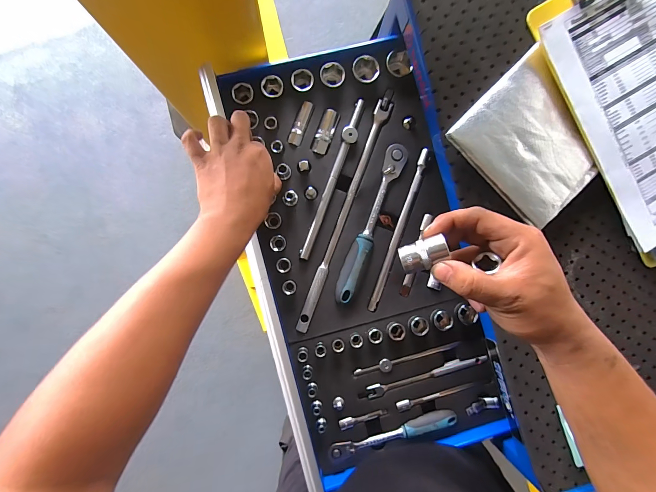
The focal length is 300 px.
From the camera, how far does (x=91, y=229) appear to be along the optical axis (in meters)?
1.238

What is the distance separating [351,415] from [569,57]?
531 mm

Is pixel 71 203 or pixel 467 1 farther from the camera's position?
pixel 71 203

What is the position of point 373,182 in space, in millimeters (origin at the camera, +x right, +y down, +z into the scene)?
(67, -93, 444)

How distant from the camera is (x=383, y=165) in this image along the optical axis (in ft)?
1.463

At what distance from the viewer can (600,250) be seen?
1.243 ft

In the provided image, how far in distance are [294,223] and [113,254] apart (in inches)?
47.96

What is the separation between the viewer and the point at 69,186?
121.1 cm

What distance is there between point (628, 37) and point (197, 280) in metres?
0.557

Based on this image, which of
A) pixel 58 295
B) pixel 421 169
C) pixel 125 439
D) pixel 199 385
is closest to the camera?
pixel 125 439

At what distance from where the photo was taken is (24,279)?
120.5cm

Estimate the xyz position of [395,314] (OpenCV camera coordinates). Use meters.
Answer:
(0.099, 0.100, 0.443)

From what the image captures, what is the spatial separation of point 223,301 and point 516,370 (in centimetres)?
107.5

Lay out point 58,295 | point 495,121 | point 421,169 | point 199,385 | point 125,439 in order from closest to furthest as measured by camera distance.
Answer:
1. point 125,439
2. point 495,121
3. point 421,169
4. point 199,385
5. point 58,295

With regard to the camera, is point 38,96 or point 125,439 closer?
point 125,439

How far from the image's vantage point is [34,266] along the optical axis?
1.196 meters

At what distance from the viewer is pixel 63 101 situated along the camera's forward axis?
47.32 inches

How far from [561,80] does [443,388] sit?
0.423 m

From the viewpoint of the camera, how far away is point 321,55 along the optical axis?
0.423 metres

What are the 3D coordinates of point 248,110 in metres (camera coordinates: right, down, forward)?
(-0.111, -0.189, 0.422)

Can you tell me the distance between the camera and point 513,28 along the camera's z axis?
1.214 ft

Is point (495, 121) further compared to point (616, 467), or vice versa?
point (495, 121)

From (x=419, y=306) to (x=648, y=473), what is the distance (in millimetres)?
258
